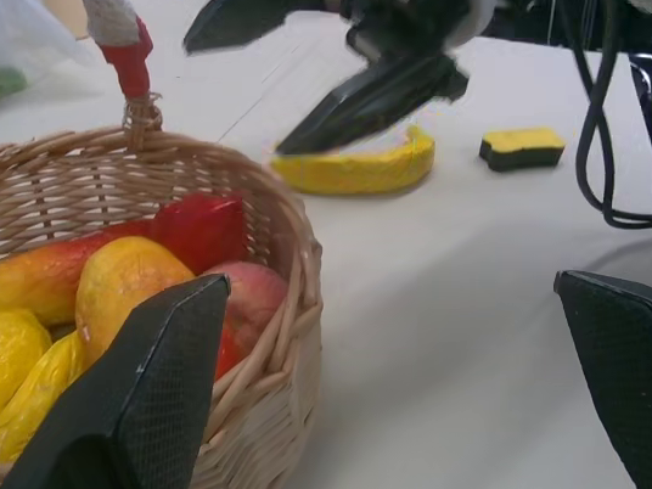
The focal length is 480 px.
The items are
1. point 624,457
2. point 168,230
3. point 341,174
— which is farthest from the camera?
point 341,174

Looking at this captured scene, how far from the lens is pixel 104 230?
27.9 centimetres

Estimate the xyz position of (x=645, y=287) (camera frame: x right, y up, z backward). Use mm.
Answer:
(55, -7, -80)

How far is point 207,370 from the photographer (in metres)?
0.09

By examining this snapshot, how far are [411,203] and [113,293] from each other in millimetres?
245

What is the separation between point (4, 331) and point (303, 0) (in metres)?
0.20

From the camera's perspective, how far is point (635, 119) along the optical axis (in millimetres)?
485

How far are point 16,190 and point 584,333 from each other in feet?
0.92

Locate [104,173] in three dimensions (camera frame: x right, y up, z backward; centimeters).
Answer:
(-12.8, 4.1, -27.9)

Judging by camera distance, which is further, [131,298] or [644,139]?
[644,139]

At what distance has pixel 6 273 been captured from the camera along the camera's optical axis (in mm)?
251

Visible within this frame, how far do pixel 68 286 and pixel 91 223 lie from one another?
0.05 m

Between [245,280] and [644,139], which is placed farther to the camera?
[644,139]

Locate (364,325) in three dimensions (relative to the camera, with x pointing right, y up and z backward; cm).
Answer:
(2.3, -4.9, -28.9)

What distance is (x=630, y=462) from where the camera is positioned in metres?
0.07

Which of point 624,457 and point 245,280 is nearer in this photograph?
point 624,457

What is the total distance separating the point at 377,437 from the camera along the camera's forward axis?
0.23 metres

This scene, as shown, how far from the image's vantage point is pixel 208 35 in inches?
8.52

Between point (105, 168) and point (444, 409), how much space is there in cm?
23.1

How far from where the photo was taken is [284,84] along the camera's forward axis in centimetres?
55.9

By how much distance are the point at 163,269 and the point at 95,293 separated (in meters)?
0.03

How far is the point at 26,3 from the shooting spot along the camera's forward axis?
509 millimetres

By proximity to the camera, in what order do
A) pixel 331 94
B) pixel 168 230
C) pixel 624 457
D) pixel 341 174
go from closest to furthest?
pixel 624 457 < pixel 331 94 < pixel 168 230 < pixel 341 174
